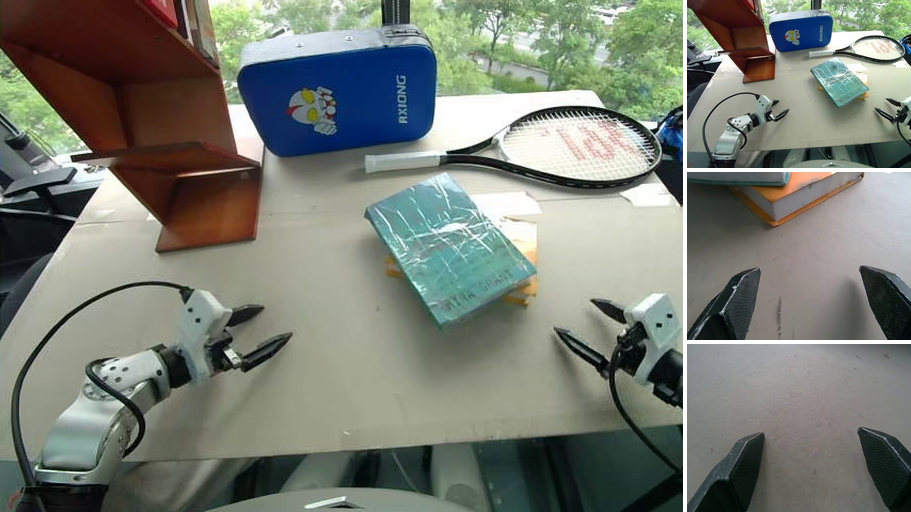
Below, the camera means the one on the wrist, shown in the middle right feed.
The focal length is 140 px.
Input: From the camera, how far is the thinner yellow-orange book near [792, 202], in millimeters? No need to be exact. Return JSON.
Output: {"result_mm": 143}
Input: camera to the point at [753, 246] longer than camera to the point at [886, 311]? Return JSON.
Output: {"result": true}
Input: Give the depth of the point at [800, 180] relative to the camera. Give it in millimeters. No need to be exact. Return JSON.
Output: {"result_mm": 141}
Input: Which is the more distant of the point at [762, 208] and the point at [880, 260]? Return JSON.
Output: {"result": "point at [762, 208]"}
